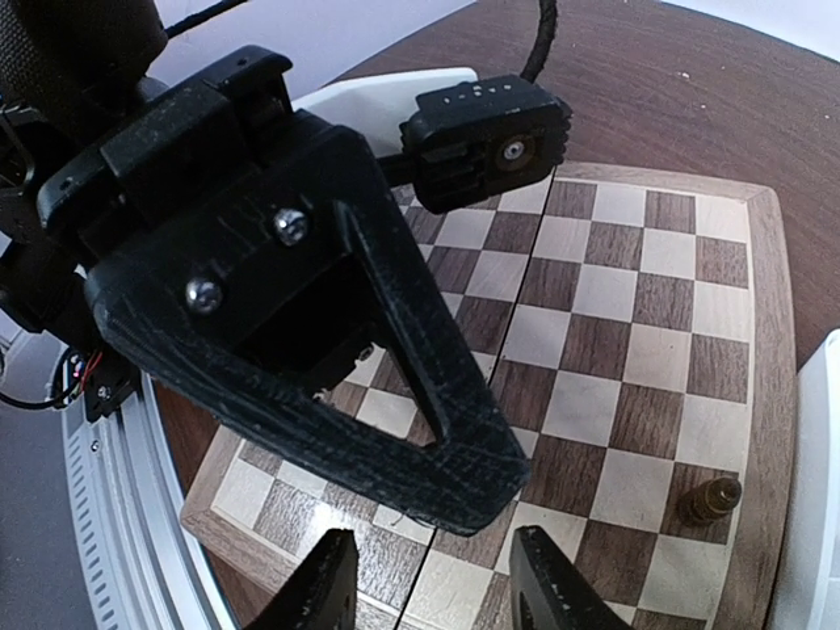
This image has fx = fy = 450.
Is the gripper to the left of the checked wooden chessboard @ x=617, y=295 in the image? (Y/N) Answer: Y.
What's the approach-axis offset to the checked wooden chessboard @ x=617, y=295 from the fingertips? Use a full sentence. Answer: Ignoring sideways offset, the checked wooden chessboard @ x=617, y=295 is ahead of the fingertips along the gripper's pointing direction by 12.8 cm.
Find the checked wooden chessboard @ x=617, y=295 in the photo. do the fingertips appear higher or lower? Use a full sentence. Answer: In the photo, the fingertips appear lower than the checked wooden chessboard @ x=617, y=295.
